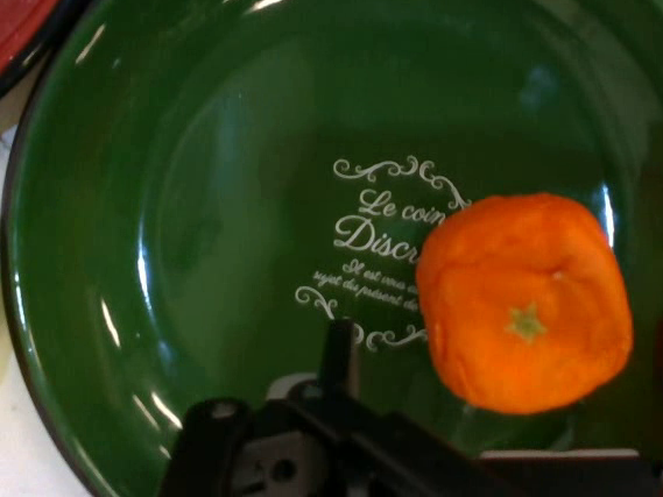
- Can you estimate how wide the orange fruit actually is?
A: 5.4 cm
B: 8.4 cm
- A: 5.4 cm
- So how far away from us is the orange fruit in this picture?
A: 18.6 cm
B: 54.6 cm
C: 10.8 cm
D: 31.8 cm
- A: 18.6 cm
